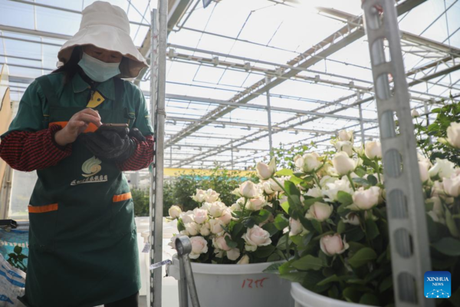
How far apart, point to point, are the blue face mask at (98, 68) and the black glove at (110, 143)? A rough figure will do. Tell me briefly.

Around 0.3 m, point to point.

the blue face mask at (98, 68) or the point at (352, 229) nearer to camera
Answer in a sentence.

The point at (352, 229) is nearer the lens.

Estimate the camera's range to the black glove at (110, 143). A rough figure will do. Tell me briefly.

Looks like 1.2 m.

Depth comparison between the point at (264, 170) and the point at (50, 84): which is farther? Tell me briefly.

Farther: the point at (50, 84)

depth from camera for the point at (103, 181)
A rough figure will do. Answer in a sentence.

It's roughly 1.3 m from the lens.

